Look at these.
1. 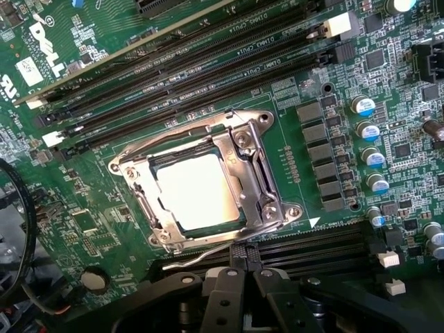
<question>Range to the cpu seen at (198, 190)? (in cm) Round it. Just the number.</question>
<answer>15</answer>
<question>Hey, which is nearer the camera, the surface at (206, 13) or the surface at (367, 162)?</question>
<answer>surface at (206, 13)</answer>
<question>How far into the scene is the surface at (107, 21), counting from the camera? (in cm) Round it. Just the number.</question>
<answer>13</answer>
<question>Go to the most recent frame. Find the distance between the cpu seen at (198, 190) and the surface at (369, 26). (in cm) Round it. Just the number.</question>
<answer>11</answer>
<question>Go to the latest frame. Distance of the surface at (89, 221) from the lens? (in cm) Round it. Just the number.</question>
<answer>19</answer>
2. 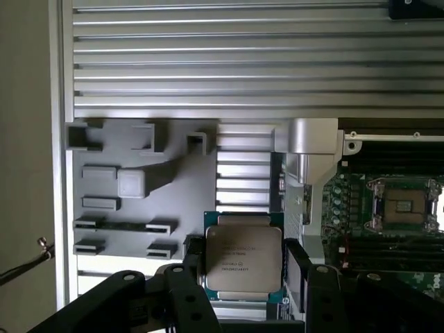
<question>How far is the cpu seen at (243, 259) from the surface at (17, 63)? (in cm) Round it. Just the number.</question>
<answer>159</answer>
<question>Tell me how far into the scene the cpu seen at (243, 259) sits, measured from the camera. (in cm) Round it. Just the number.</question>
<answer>14</answer>
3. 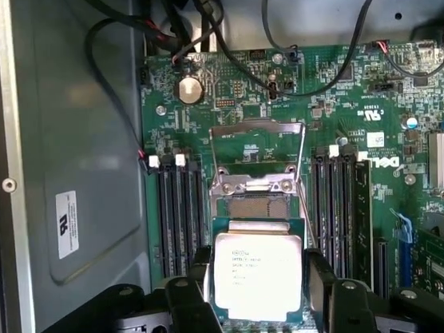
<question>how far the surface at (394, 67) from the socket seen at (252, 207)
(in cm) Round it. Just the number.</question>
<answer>15</answer>
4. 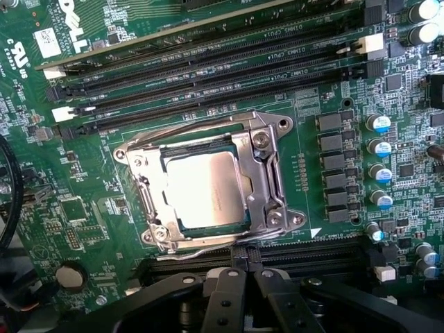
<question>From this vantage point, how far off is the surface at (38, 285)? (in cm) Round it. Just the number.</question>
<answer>20</answer>
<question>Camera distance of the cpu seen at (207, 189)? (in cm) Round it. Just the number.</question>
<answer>15</answer>
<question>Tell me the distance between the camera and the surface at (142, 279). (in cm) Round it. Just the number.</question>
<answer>17</answer>
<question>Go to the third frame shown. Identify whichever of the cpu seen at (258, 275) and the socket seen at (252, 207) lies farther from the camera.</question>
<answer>socket</answer>
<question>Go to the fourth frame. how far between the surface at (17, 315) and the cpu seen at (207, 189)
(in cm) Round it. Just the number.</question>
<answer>15</answer>
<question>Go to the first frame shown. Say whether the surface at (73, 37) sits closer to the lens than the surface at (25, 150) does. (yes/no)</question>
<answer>yes</answer>
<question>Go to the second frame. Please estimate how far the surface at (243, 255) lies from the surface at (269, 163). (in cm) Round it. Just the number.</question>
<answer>25</answer>
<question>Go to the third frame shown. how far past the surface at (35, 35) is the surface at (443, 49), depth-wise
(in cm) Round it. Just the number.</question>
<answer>10</answer>
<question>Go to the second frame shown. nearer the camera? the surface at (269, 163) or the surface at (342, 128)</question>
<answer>surface at (342, 128)</answer>
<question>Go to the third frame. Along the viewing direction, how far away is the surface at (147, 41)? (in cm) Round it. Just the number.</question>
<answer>26</answer>
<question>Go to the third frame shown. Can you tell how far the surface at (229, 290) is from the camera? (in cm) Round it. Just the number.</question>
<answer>14</answer>
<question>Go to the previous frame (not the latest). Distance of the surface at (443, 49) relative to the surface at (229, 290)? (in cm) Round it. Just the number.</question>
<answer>24</answer>
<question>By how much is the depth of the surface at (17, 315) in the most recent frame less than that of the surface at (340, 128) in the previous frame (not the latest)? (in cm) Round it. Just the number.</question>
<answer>7</answer>
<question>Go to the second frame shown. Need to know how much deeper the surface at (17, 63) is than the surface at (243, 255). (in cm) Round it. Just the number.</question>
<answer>114</answer>
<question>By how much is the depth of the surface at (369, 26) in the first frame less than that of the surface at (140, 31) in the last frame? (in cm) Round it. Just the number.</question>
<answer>2</answer>
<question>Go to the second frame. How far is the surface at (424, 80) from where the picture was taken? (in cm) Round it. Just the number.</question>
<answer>38</answer>
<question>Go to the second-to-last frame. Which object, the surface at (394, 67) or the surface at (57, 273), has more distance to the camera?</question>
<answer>surface at (394, 67)</answer>
